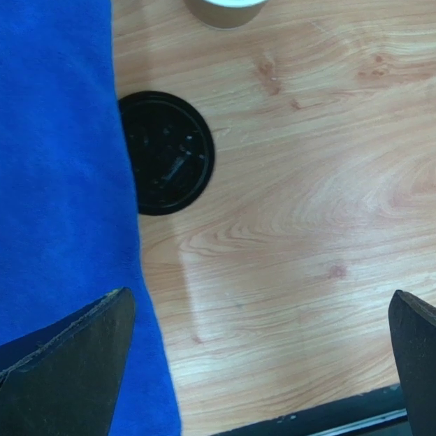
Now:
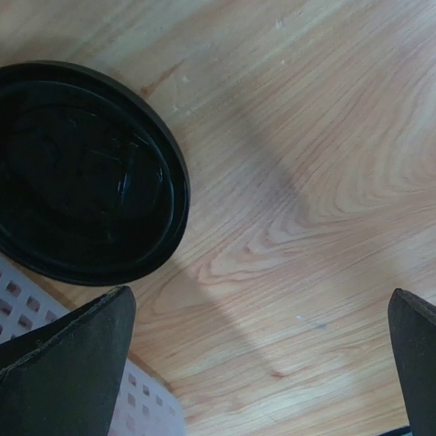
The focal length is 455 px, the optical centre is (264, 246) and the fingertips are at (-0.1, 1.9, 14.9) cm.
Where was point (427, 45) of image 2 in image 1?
[329, 162]
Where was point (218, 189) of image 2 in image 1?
[216, 194]
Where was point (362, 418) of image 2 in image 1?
[239, 403]
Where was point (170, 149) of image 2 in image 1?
[212, 162]
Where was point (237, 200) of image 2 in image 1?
[222, 203]
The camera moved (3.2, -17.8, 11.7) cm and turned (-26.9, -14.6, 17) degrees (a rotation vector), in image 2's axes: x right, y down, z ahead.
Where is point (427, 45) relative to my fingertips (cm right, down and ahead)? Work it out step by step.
Match in image 1: (329, 162)
Lens distortion: small
Without the rotation = (329, 162) rotated by (26.9, 14.6, -17) degrees = (412, -162)
Parallax in y = -162 - 45 = -207 px
Pixels from centre = -162 - 246 = -408 px
Depth = (focal length * move down - pixels from centre * move ahead) / parallax = (455 * (-17.8) - (-408) * 11.7) / (-207) = (-8099 - (-4773.6)) / (-207) = -3325.4 / (-207) = 16.1 cm
Right of the camera = (x - centre x) * depth / focal length = (427 - 264) * 16.1 / 455 = 5.8 cm
Down from the camera = (y - centre y) * depth / focal length = (45 - 246) * 16.1 / 455 = -7.1 cm
From the fingertips = (right, down, depth) - fingertips = (5.8, -7.1, 16.1) - (-0.1, 1.9, 14.9) = (5.9, -9.0, 1.2) cm
Between the fingers? no
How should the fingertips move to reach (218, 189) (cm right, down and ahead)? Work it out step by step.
Match in image 1: (216, 194)
Lens distortion: small
Without the rotation = (216, 194) rotated by (26.9, 14.6, -17) degrees = (283, -50)
Parallax in y = -50 - 189 = -239 px
Pixels from centre = -50 - 246 = -296 px
Depth = (focal length * move down - pixels from centre * move ahead) / parallax = (455 * (-17.8) - (-296) * 11.7) / (-239) = (-8099 - (-3463.2)) / (-239) = -4635.8 / (-239) = 19.4 cm
Right of the camera = (x - centre x) * depth / focal length = (218 - 264) * 19.4 / 455 = -2.0 cm
Down from the camera = (y - centre y) * depth / focal length = (189 - 246) * 19.4 / 455 = -2.4 cm
From the fingertips = (right, down, depth) - fingertips = (-2.0, -2.4, 19.4) - (-0.1, 1.9, 14.9) = (-1.9, -4.3, 4.5) cm
Between the fingers? no
